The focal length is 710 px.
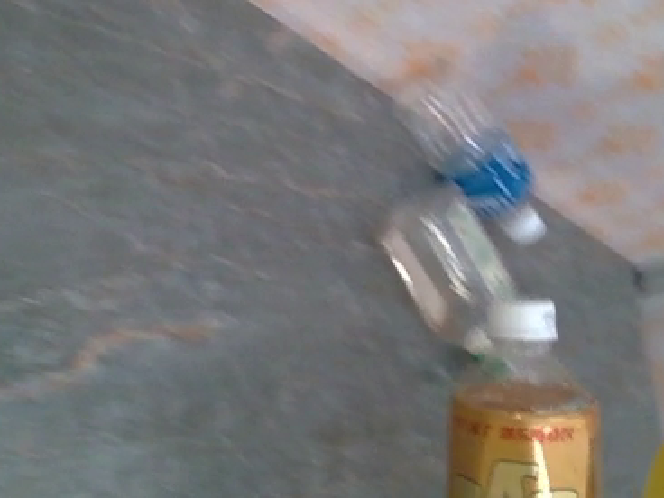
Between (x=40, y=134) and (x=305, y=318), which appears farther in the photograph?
(x=305, y=318)

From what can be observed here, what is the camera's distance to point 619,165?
28.00 inches

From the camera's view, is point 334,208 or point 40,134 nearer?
point 40,134

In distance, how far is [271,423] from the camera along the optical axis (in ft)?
1.314

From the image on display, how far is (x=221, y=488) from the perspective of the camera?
0.365 meters

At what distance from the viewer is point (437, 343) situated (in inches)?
21.02

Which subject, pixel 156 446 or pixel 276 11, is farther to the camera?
pixel 276 11

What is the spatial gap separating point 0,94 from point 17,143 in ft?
0.085

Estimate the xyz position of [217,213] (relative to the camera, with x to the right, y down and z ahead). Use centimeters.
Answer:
(-6.8, -2.1, 41.4)

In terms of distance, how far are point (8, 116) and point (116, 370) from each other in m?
0.135

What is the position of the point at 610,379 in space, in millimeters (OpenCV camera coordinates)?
(273, 128, 723)

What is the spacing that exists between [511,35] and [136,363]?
1.252 ft

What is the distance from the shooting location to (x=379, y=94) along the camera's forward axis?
0.578 metres

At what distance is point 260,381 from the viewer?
0.403 m

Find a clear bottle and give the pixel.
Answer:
[444,260]

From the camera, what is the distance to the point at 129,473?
33.0 cm

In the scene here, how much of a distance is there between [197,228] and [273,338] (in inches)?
3.10

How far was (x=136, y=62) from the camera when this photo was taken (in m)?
0.402
